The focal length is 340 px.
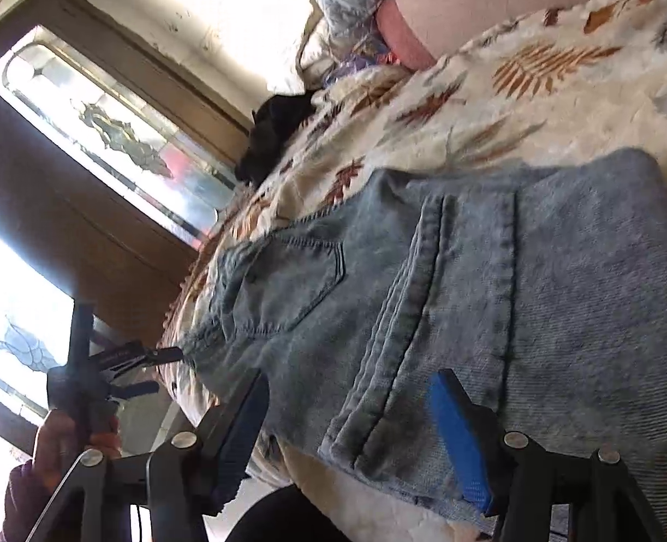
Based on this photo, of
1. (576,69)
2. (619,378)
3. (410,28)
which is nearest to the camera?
(619,378)

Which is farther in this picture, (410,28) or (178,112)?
(178,112)

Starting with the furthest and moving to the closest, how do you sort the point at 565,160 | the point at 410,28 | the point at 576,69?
the point at 410,28 → the point at 576,69 → the point at 565,160

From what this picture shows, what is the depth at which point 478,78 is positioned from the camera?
1.132 feet

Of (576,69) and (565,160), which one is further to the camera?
(576,69)

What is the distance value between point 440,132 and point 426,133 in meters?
0.026

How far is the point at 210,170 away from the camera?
1259mm

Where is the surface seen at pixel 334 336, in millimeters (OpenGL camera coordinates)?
(1, -43, -218)

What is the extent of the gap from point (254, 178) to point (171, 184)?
525 mm

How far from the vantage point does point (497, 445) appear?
6.9cm

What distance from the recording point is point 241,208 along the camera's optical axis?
0.850 meters

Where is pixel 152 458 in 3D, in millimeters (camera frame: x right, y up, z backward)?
(-45, -45, -64)

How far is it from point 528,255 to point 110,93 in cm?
148.7

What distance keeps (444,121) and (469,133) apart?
6.0 centimetres

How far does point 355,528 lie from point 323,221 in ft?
0.925

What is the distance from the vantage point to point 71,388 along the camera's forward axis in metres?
0.234

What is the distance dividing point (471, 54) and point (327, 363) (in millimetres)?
501

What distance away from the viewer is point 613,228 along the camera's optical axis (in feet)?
0.365

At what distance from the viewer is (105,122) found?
99.0 cm

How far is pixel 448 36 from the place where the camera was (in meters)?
0.493

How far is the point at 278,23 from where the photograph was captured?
91.0 cm

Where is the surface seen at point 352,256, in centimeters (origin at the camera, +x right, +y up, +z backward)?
(1.5, 1.2, -27.4)

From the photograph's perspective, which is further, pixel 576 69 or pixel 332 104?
pixel 332 104
